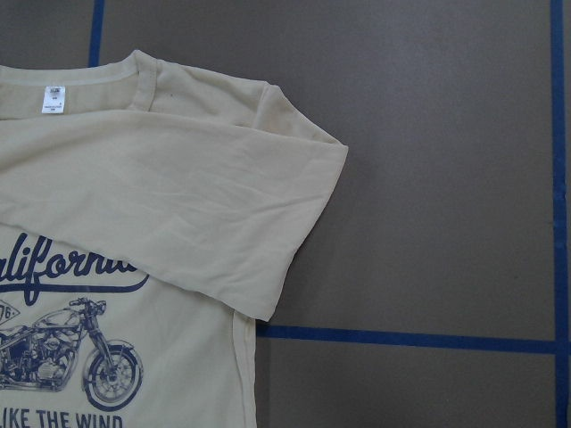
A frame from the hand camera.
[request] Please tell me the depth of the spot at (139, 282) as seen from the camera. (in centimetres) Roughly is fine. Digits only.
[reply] 34
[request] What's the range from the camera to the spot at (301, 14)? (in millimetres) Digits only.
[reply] 362
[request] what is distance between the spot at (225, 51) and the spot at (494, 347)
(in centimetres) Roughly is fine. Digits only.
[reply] 33
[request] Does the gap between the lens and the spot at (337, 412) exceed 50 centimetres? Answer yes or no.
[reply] No
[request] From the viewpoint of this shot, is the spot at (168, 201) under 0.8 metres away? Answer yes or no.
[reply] Yes
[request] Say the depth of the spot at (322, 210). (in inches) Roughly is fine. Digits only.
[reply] 13
